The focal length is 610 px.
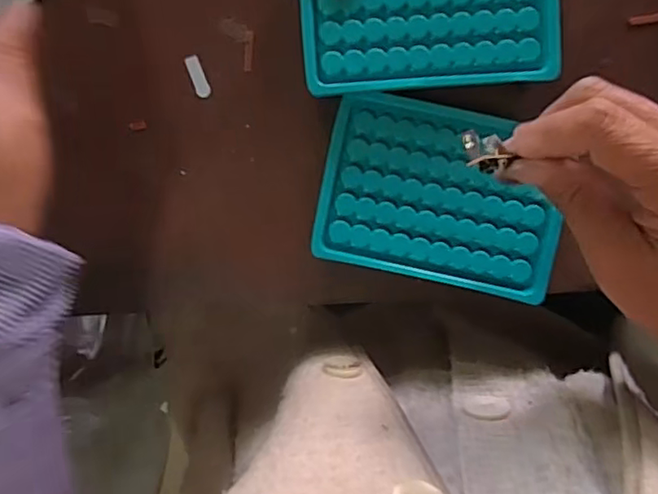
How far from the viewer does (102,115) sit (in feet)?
1.135

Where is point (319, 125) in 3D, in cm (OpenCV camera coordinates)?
(-0.5, -6.9, 34.2)

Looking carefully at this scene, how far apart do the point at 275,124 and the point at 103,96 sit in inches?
3.91

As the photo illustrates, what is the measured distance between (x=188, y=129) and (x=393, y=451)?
0.208 meters

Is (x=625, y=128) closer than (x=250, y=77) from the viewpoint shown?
Yes

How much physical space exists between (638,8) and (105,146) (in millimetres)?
310

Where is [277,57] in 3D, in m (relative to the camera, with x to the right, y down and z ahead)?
(-0.029, -0.107, 0.343)

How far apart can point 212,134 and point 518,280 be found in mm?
192

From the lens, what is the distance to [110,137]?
1.136 ft

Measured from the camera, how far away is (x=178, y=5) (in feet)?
1.129

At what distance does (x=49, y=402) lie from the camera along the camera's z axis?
296mm

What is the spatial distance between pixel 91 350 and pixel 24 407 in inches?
22.66

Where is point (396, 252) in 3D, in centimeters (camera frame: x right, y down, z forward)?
(3.9, 0.3, 34.5)

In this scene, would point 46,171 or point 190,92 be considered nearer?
point 46,171

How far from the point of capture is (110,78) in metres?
0.346

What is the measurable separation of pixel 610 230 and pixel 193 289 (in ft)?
0.740

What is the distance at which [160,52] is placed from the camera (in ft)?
1.134

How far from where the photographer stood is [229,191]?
0.352 m

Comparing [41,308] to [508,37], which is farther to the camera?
[508,37]

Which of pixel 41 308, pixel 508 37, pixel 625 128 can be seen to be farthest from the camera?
pixel 508 37

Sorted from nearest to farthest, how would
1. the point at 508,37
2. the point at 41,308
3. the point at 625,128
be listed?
the point at 625,128 → the point at 41,308 → the point at 508,37

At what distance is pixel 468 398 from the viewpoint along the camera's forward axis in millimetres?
351

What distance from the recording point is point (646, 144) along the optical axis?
0.217 meters
